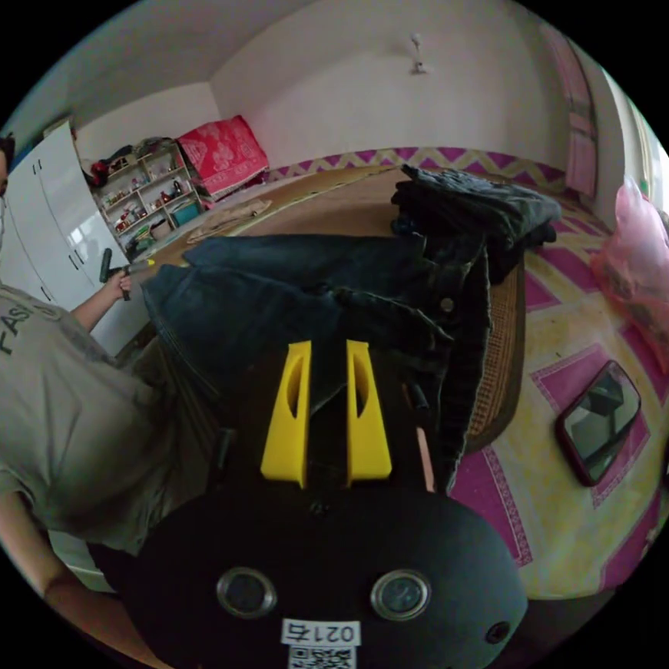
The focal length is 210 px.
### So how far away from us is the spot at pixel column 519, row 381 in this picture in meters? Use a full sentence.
The spot at pixel column 519, row 381 lies at roughly 0.225 meters from the camera.

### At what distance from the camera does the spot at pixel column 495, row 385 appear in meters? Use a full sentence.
The estimated depth of the spot at pixel column 495, row 385 from the camera is 0.232 meters.

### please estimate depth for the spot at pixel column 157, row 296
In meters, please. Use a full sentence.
The z-distance from the camera to the spot at pixel column 157, row 296 is 0.577 meters.

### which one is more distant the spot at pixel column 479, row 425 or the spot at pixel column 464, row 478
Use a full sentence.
Ranking the spot at pixel column 479, row 425 and the spot at pixel column 464, row 478 by depth, the farther comes out as the spot at pixel column 479, row 425.

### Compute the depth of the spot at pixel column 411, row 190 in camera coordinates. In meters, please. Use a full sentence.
The spot at pixel column 411, row 190 lies at roughly 0.483 meters from the camera.

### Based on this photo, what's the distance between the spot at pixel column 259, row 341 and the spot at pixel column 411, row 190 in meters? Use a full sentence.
As the crow flies, the spot at pixel column 259, row 341 to the spot at pixel column 411, row 190 is 0.529 meters.

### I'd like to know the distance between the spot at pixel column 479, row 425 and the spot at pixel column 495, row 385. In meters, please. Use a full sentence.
The estimated distance from the spot at pixel column 495, row 385 to the spot at pixel column 479, row 425 is 0.062 meters.

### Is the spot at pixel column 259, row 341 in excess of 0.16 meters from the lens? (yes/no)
Yes.

